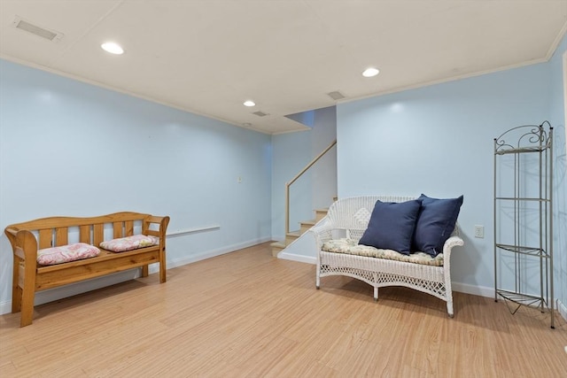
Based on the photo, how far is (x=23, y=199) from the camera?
2357mm

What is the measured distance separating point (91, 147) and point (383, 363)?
3308 mm

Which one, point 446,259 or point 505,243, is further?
point 505,243

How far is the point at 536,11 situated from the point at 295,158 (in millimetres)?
3772

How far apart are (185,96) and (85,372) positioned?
285 centimetres

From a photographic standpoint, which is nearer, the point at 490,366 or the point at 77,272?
the point at 490,366

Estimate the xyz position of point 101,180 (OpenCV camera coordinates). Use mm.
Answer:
(-2011, -98, 2877)

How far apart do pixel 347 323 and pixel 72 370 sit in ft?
5.98

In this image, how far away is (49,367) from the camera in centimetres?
155

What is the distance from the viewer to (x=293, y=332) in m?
1.93

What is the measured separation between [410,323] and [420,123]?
208 centimetres

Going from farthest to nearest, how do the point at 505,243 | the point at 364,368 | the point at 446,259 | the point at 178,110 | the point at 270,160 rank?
the point at 270,160 > the point at 178,110 > the point at 505,243 > the point at 446,259 > the point at 364,368

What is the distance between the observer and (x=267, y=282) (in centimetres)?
297

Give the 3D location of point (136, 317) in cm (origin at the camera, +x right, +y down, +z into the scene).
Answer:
(-122, 107, 217)

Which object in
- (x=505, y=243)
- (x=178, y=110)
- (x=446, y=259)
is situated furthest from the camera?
(x=178, y=110)

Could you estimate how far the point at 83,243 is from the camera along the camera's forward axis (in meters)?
2.52

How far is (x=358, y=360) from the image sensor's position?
161 centimetres

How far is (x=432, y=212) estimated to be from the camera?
241cm

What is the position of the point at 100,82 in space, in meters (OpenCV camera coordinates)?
(-1.99, -1.16, 2.84)

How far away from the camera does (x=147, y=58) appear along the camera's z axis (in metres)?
2.34

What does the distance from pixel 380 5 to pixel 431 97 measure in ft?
5.17

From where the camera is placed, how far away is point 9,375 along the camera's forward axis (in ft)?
4.88

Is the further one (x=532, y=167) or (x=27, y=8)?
(x=532, y=167)
